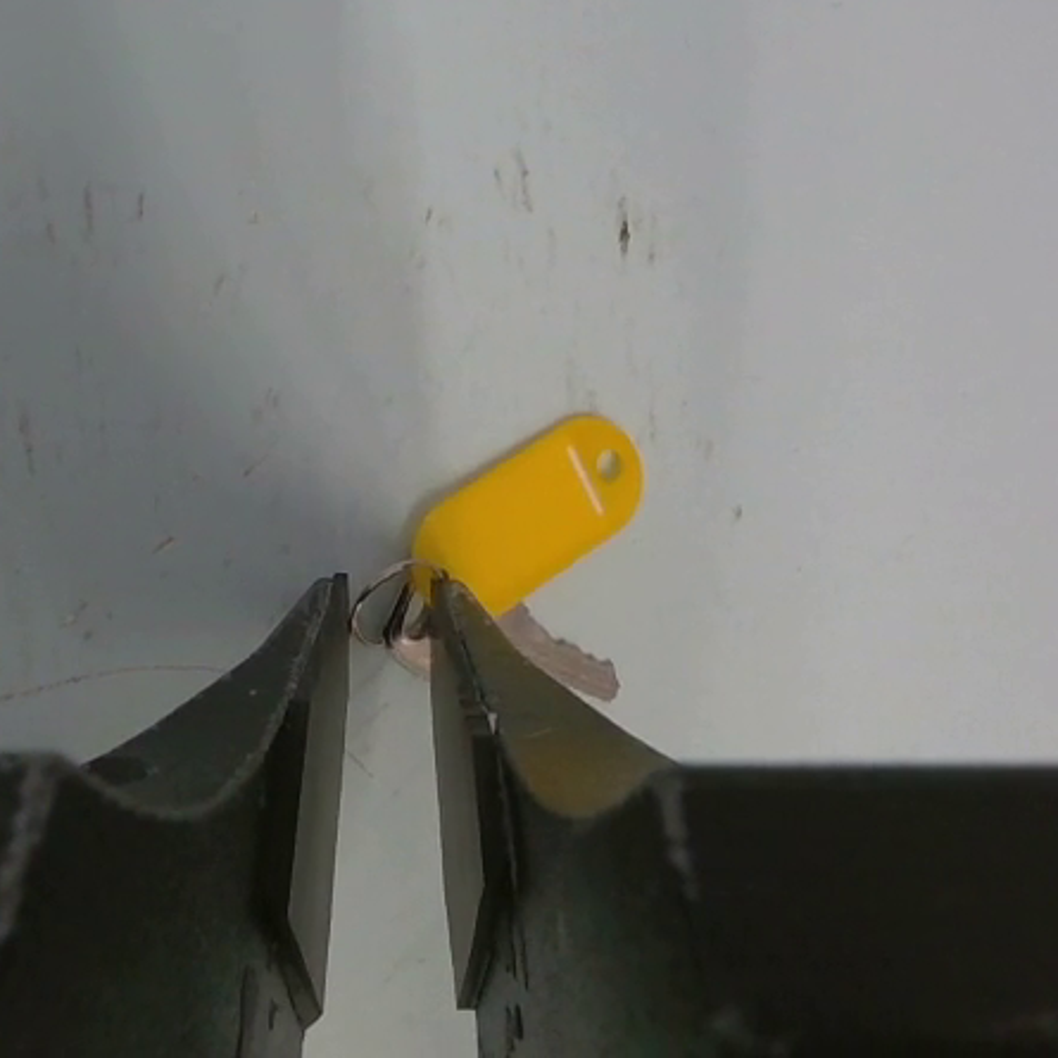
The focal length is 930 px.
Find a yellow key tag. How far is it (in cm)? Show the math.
Pixel: (521, 521)
Opposite edges: (497, 463), (569, 564)
Span in the image = √((569 − 497)² + (564 − 463)²) = 124 px
Actual span ≈ 2.3 cm
Depth = focal length × actual span ÷ span in the image = 930 × 2.3 ÷ 124 = 17.2 cm
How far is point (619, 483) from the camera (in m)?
0.17
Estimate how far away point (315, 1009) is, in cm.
10.3
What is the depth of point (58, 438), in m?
0.13
